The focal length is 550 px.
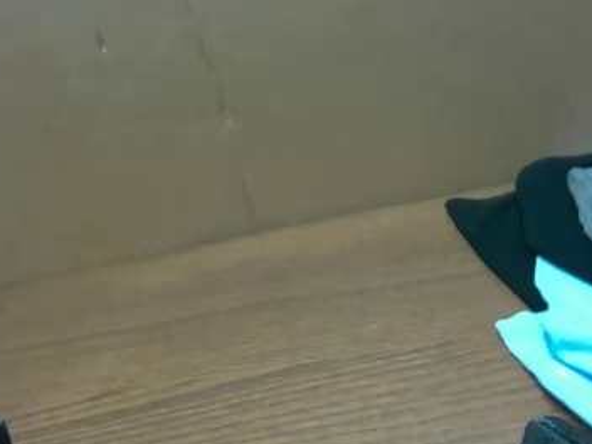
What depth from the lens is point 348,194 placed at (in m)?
0.637

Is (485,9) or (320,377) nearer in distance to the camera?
(320,377)

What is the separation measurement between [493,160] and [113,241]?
456 mm

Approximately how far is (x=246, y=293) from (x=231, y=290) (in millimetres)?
21

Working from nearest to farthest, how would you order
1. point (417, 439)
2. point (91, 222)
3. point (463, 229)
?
1. point (417, 439)
2. point (463, 229)
3. point (91, 222)

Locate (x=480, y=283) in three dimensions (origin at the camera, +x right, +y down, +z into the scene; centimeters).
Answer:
(15.0, 5.1, 45.4)

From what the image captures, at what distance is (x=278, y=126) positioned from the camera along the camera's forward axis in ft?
1.980

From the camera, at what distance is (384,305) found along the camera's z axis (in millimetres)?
457

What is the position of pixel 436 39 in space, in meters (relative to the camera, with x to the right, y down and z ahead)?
(0.140, -0.183, 0.565)

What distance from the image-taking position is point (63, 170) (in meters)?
0.623

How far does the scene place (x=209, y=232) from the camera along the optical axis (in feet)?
2.165

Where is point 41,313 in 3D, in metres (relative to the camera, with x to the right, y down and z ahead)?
(-0.286, 0.103, 0.591)

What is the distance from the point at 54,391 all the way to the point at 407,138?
1.424ft

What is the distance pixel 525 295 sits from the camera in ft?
1.374

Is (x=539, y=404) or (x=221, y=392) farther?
(x=221, y=392)

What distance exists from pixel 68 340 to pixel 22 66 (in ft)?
0.967

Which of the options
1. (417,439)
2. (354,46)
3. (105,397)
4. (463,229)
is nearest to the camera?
(417,439)

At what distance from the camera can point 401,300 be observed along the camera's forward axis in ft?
1.497

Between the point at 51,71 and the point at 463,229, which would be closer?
the point at 463,229

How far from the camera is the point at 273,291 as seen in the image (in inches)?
20.48

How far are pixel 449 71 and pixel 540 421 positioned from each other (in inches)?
21.02

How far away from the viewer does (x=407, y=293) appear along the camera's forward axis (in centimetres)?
46.5

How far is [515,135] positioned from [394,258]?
20.9 cm
